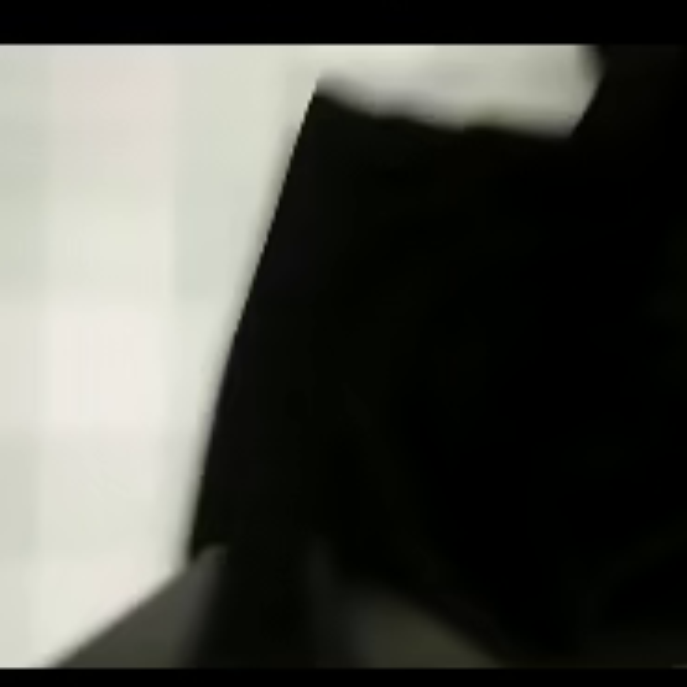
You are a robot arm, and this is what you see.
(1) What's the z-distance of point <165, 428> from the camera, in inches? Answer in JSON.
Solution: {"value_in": 10.9}
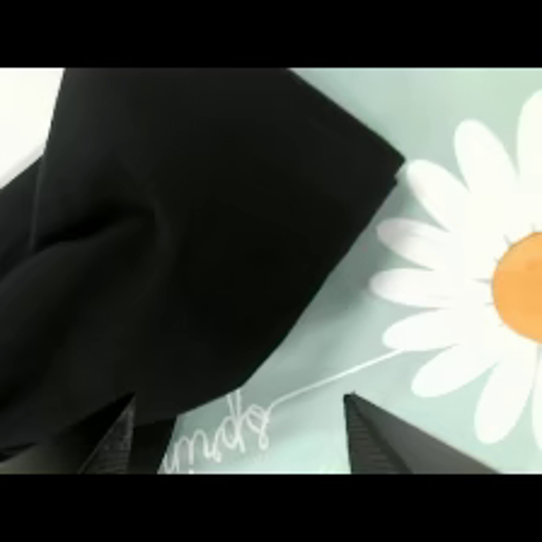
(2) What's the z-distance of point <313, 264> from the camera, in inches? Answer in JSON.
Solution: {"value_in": 8.8}
